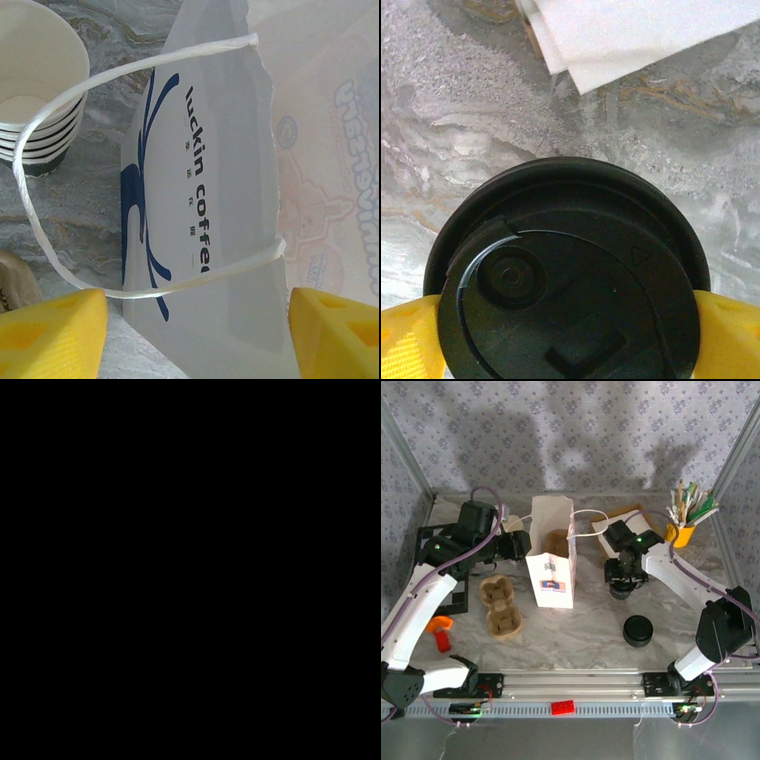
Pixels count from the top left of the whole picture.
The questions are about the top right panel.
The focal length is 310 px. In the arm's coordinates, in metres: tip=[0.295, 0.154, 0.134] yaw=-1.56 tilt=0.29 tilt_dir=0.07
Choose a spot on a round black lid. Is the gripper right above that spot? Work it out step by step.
Round black lid: at (570, 272)
Where the gripper would land: (566, 309)
Error right in the image ≈ 0.001 m
Error up in the image ≈ 0.017 m
Image right, in the arm's axes = (cos(yaw), sin(yaw)) = (cos(-1.56), sin(-1.56)) = (0.011, -1.000)
Image up, in the arm's axes = (-sin(yaw), cos(yaw)) = (1.000, 0.011)
Move = error right · image right + error up · image up = 0.001 · (0.011, -1.000) + 0.017 · (1.000, 0.011) = (0.017, -0.001) m
Goal = tip + move = (0.295, 0.154) + (0.017, -0.001) = (0.312, 0.153) m
Length of the move = √(0.017² + (-0.001)²) = 0.017 m
Lined up (within 0.02 m)? 0.017 < 0.02, so yes
